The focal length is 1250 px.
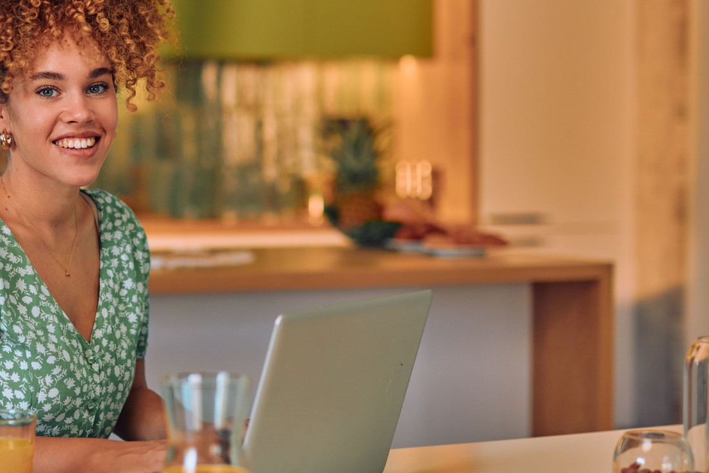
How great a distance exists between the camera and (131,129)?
191 inches

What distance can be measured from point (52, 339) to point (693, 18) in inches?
147

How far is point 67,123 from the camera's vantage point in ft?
5.16

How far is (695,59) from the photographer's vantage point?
4.75 metres

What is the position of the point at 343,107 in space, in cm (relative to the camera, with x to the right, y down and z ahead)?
(-5, -54, 521)

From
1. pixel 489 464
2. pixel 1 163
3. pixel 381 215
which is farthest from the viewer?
pixel 1 163

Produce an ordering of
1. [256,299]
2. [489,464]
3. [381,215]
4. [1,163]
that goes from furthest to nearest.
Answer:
1. [1,163]
2. [381,215]
3. [256,299]
4. [489,464]

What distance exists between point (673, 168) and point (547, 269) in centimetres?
193

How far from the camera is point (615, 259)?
17.0ft

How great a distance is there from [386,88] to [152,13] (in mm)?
3583

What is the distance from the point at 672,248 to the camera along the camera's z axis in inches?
195

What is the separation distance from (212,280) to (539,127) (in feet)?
8.05

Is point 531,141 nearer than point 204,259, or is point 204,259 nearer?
point 204,259

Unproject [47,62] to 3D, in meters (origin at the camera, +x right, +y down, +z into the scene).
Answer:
(-0.39, -0.22, 1.57)

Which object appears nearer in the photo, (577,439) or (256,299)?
(577,439)

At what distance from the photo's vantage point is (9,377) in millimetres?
1513

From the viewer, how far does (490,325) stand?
336 cm

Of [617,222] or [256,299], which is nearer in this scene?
[256,299]

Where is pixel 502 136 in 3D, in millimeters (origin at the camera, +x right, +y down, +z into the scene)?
(574, -389, 4909)

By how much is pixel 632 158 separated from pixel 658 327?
2.26 ft

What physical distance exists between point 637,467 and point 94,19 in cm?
87

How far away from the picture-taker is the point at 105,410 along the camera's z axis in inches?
64.7

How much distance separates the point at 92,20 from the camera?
1.59m
